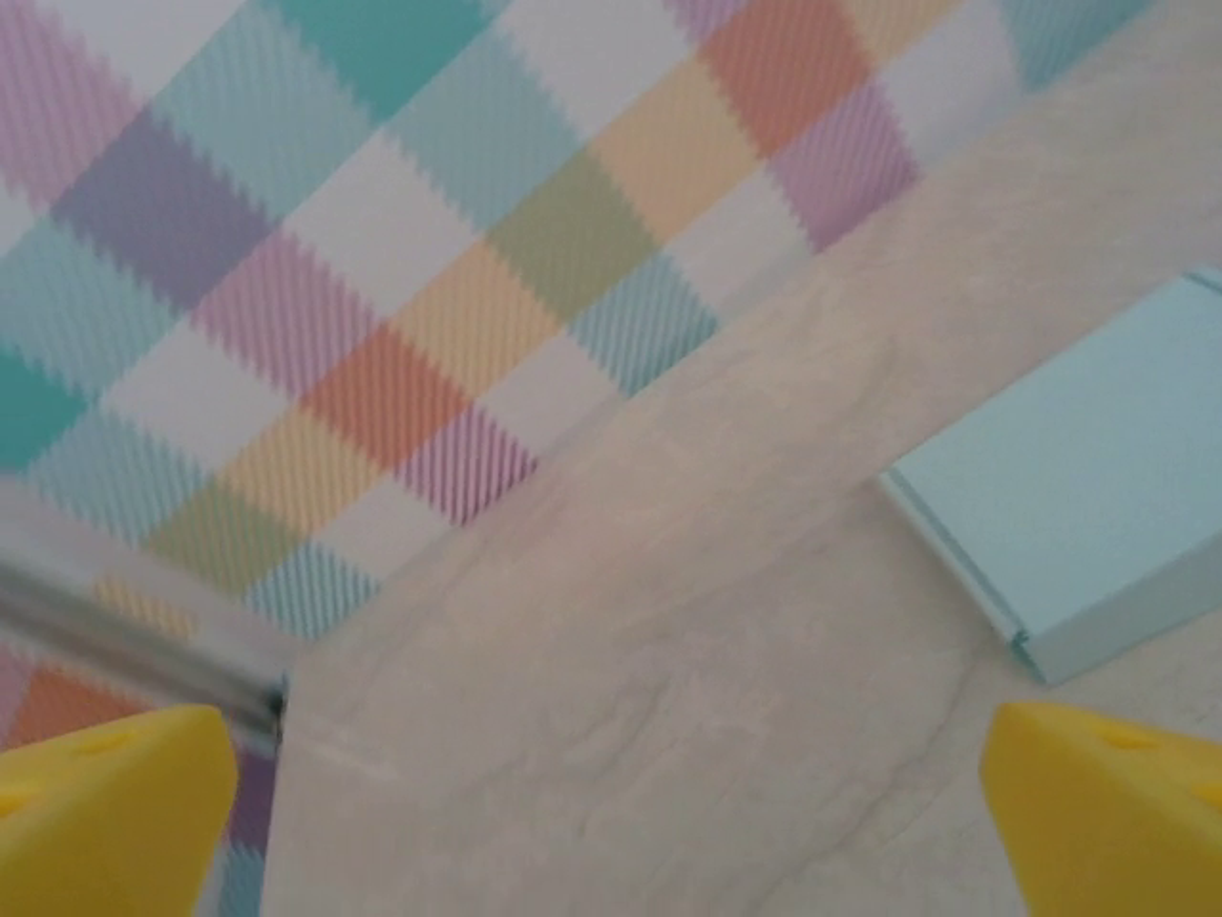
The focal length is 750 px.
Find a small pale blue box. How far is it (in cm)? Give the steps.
Pixel: (1072, 497)
Endpoints: (1042, 365), (1202, 612)
Span in the image = √((1202 − 1042)² + (612 − 365)²) = 294 px
Actual span ≈ 11.2 cm
Depth = focal length × actual span / span in the image = 750 × 11.2 / 294 = 28.6 cm
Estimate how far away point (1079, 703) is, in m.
0.28
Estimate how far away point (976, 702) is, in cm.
30.0
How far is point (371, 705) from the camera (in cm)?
54.2
